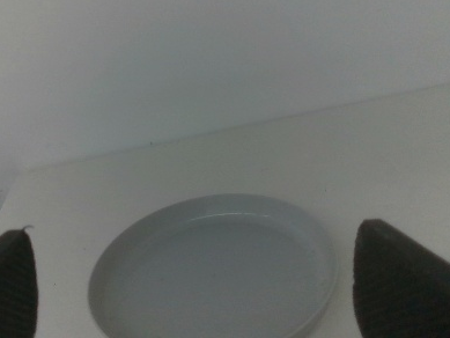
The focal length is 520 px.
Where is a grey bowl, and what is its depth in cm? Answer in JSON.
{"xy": [212, 267], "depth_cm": 41.8}
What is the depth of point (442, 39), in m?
0.63
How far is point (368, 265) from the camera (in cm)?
11.1
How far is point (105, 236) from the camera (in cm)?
49.4
